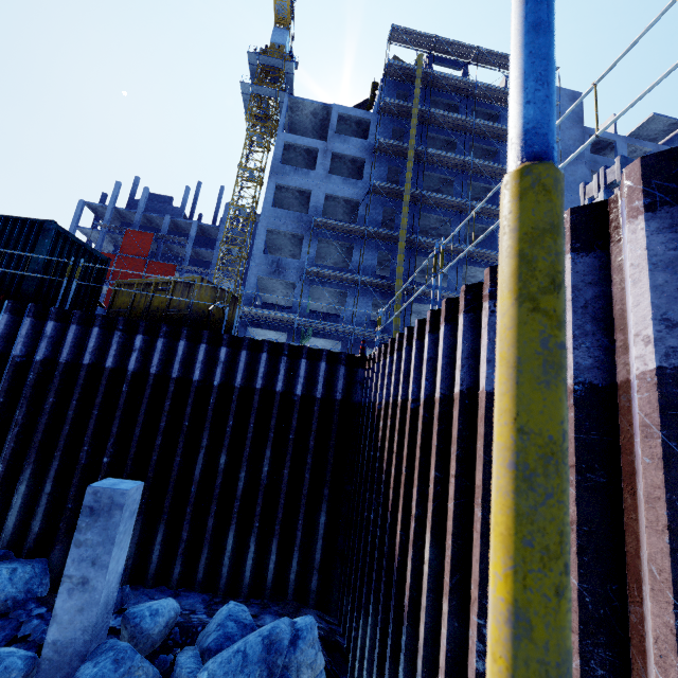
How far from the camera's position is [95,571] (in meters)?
5.10

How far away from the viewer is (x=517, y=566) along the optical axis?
43 cm

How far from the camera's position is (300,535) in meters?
7.78

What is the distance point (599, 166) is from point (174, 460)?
41749 mm

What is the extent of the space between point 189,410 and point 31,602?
13.9 ft

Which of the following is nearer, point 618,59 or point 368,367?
point 618,59

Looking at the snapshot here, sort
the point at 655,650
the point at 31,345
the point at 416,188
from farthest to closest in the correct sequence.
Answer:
the point at 416,188, the point at 31,345, the point at 655,650

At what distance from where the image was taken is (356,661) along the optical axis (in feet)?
18.5

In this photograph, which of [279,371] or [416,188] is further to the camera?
[416,188]

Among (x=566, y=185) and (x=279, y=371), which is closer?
(x=279, y=371)

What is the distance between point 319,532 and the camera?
25.7 ft

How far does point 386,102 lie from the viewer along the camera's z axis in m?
28.4

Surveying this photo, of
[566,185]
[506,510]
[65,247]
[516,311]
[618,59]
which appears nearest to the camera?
[506,510]

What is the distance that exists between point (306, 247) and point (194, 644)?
24.0 m

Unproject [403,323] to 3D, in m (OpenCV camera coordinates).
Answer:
(4.93, -1.18, 26.09)

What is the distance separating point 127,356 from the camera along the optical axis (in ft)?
26.9

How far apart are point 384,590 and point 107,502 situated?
14.5ft

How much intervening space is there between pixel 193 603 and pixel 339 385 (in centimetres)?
541

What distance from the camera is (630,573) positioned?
1.75m

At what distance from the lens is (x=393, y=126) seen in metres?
29.8

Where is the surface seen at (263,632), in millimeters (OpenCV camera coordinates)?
(-1018, 3950, 4555)

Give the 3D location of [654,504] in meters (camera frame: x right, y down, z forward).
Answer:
(1.45, 0.76, 1.56)

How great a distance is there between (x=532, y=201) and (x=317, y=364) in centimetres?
827
